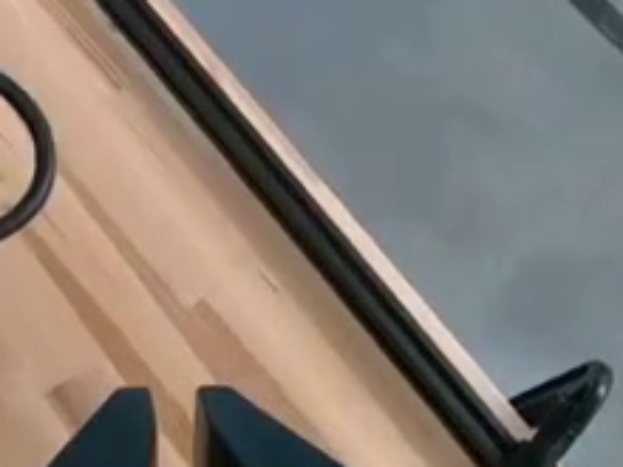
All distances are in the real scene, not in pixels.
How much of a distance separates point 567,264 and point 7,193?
1.342 m

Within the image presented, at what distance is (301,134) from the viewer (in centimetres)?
170.3

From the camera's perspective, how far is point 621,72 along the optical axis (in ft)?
6.496

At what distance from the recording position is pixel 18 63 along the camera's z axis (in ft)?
1.942

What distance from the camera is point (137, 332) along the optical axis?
1.771ft

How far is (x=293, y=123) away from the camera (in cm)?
170.7

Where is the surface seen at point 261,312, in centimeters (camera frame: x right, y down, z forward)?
(-3.2, 4.9, 57.2)

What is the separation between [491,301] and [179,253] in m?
1.153

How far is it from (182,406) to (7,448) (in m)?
0.105

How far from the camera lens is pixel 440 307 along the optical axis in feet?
5.331

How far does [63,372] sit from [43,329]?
1.12 inches

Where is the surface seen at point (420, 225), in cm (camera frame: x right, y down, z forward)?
(17.6, -1.3, 168.7)

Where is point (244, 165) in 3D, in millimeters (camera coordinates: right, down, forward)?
(-45, -44, 601)

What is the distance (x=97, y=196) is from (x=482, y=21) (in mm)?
1498

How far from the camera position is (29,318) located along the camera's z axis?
1.708 ft

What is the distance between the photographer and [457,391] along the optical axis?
0.582 metres

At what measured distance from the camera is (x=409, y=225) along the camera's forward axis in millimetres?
1680

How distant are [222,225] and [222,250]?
0.018m
